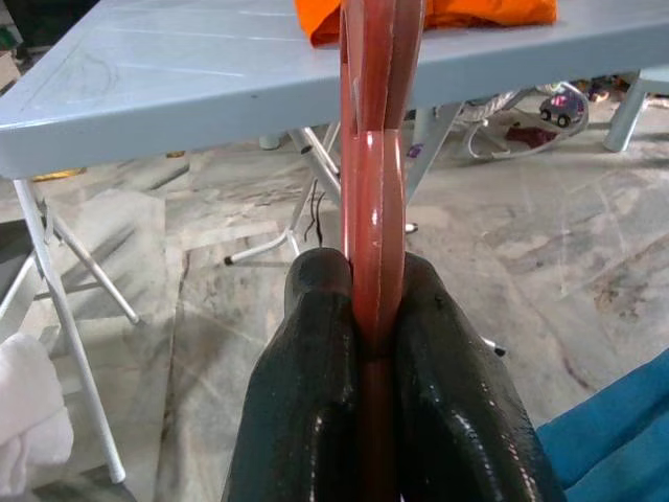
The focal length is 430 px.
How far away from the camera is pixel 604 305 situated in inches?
42.80

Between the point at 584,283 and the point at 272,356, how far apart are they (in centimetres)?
128.2

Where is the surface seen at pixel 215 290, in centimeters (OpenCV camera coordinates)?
(-34.8, 11.2, 119.5)

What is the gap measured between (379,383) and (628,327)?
1204 millimetres

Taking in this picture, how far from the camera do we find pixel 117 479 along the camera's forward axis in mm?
803

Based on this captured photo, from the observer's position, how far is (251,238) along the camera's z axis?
1.364 meters

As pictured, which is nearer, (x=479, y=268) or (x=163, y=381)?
(x=163, y=381)

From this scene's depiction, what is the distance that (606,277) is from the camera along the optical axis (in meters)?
1.165

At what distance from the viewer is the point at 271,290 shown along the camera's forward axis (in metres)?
1.183

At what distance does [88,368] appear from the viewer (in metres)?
0.786

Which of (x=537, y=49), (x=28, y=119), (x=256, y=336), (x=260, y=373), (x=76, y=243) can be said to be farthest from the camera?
(x=256, y=336)

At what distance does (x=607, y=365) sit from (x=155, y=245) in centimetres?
129.7

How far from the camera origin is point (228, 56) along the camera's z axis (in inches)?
15.22

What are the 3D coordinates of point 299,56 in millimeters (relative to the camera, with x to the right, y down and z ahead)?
(-36, -174, 380)

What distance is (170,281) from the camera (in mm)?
1227

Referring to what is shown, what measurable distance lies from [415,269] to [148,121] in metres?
0.319

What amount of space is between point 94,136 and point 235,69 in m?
0.126

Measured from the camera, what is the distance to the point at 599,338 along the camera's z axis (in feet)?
3.318

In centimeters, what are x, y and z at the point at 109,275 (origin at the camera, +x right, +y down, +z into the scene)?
(-68.8, 7.5, 126.3)

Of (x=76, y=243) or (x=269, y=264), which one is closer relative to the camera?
(x=76, y=243)

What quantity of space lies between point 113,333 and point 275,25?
933 mm

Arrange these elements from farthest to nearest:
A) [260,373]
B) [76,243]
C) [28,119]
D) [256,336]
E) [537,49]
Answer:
[256,336], [76,243], [537,49], [28,119], [260,373]
